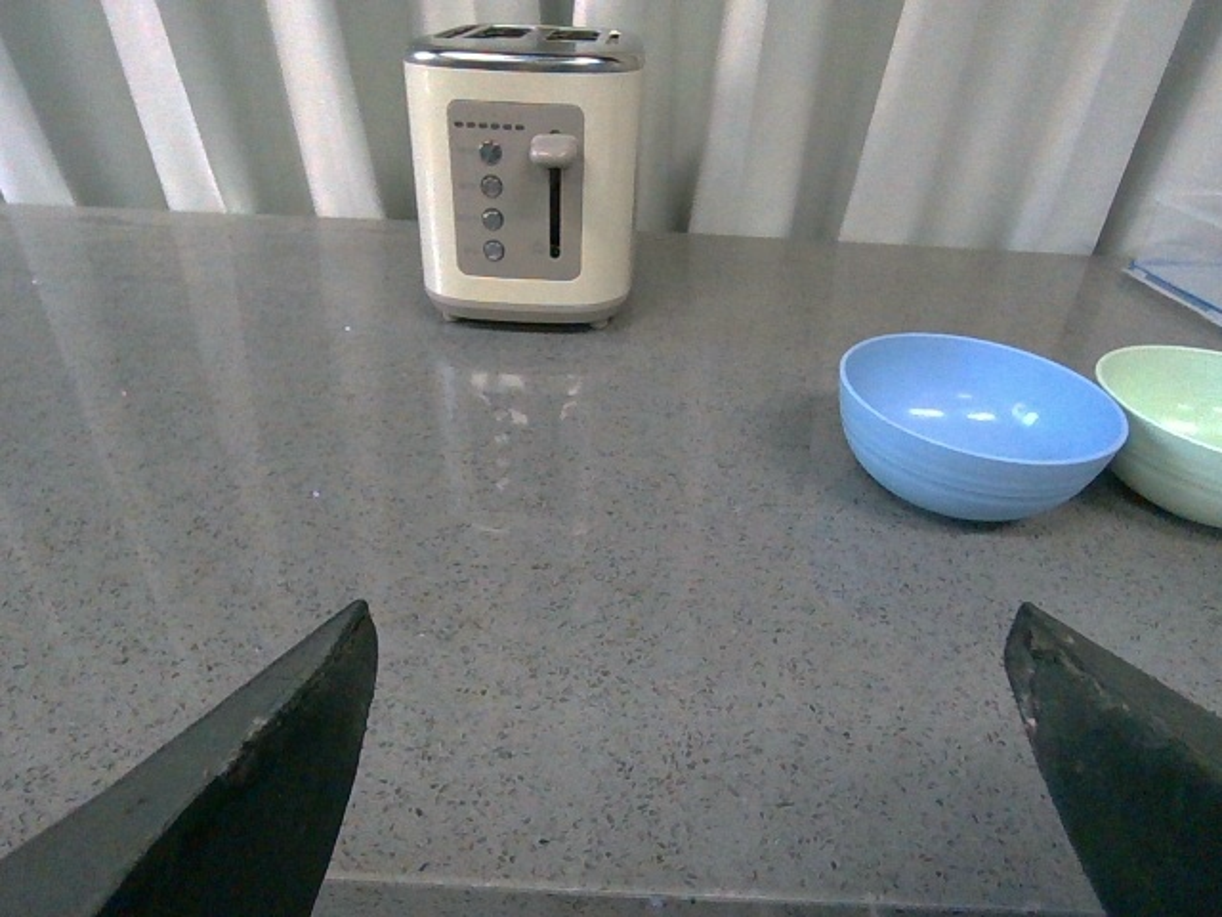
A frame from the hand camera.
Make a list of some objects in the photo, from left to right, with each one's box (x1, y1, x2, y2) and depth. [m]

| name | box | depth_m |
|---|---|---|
| white curtain | [0, 0, 1222, 252] | 0.723 |
| cream toaster | [405, 25, 643, 325] | 0.474 |
| blue bowl | [840, 332, 1128, 522] | 0.425 |
| light green bowl | [1096, 346, 1222, 527] | 0.437 |

